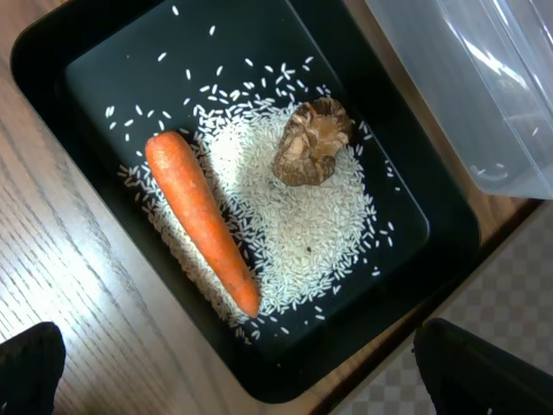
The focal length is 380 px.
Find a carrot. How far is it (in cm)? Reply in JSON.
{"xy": [171, 157], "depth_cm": 22.6}
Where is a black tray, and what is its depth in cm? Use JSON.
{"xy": [85, 67], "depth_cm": 24.6}
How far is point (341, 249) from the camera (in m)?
0.273
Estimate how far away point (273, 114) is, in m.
0.261
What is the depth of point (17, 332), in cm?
25.3
